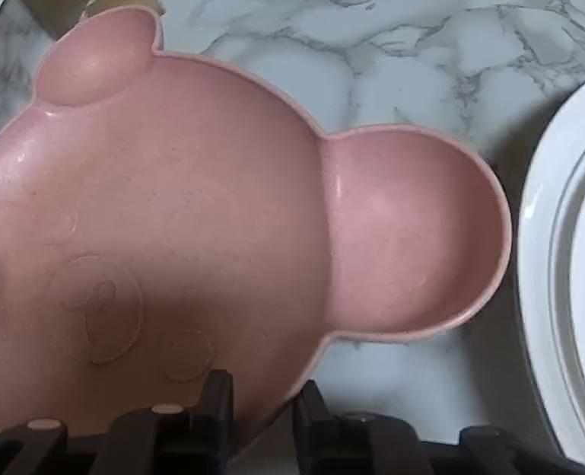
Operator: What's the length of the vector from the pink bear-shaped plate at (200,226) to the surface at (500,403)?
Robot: About 0.112 meters.
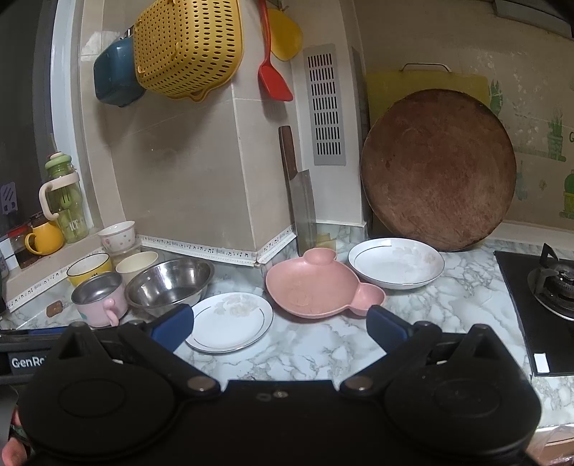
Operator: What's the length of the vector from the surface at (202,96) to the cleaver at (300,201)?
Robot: About 0.312 meters.
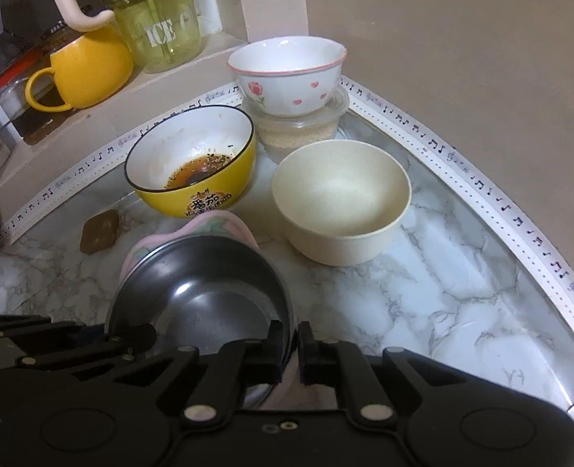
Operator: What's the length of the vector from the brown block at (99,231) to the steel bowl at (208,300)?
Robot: About 0.202 meters.
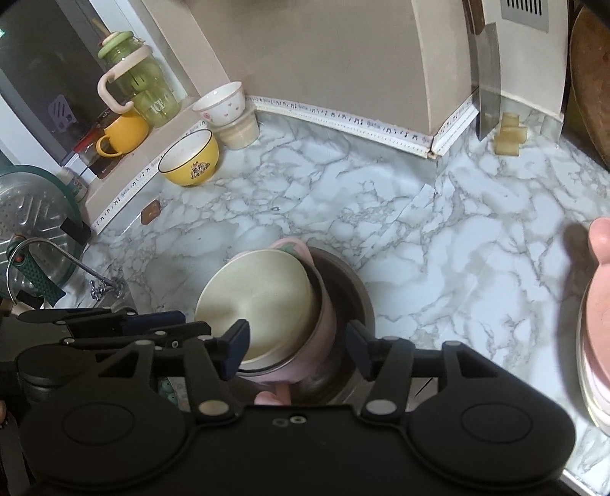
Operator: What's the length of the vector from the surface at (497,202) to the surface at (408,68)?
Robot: About 0.204 meters.
